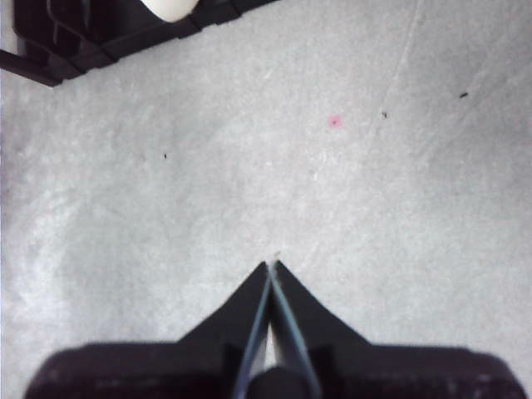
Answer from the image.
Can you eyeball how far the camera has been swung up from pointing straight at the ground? 23 deg
